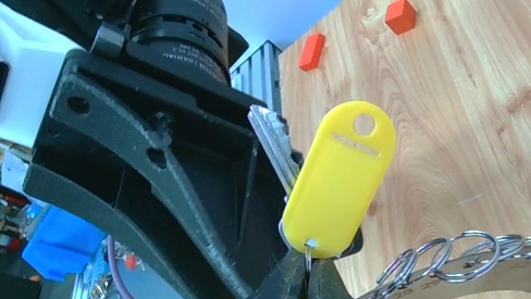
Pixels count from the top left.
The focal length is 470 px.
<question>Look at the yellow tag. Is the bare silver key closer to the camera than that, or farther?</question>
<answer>Farther</answer>
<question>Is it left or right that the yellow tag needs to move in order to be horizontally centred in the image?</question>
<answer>Left</answer>
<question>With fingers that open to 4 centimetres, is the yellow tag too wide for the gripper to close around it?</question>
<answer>No</answer>
